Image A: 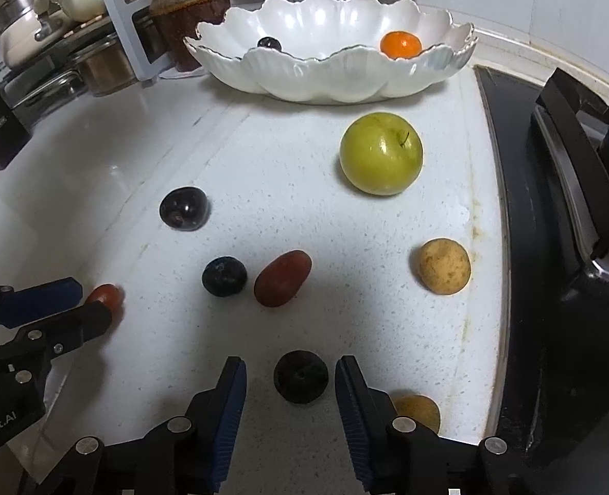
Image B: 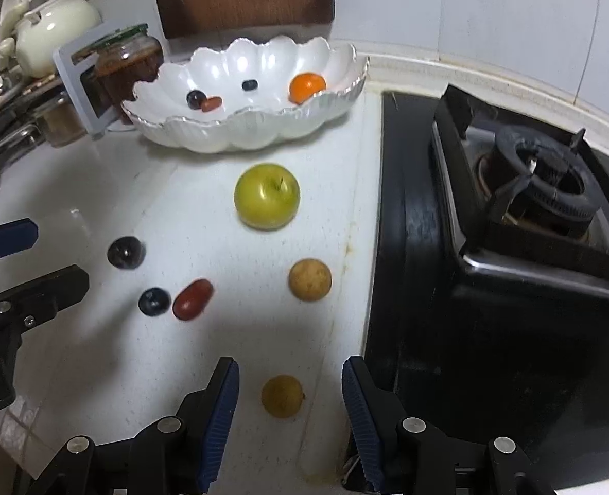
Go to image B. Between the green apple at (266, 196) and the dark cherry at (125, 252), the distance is 12cm.
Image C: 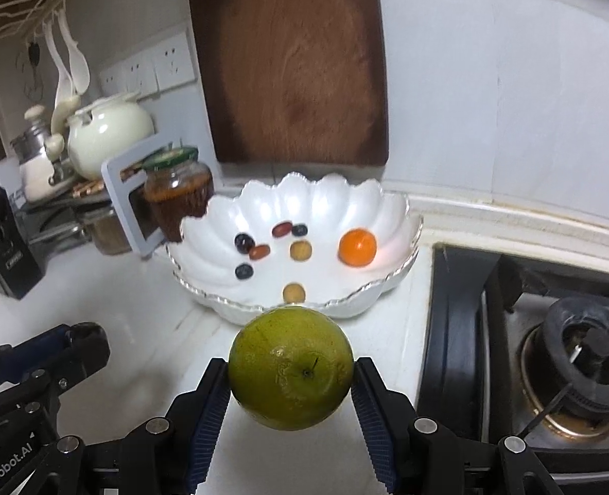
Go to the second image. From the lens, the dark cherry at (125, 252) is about 22cm away.
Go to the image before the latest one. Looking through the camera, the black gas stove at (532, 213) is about 21cm away.
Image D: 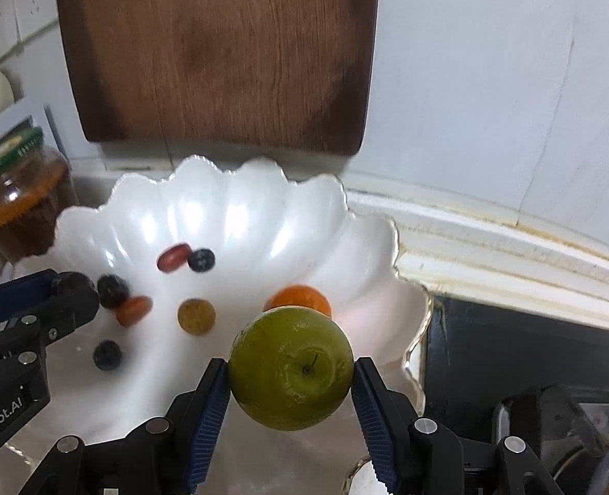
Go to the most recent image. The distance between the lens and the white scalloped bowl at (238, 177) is 27cm.
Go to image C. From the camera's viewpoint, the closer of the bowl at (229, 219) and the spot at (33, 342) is the spot at (33, 342).
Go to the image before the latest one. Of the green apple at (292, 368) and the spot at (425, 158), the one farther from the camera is the spot at (425, 158).
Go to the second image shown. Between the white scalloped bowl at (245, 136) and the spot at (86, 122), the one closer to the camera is the white scalloped bowl at (245, 136).
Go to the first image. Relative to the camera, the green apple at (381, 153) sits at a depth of 16cm.
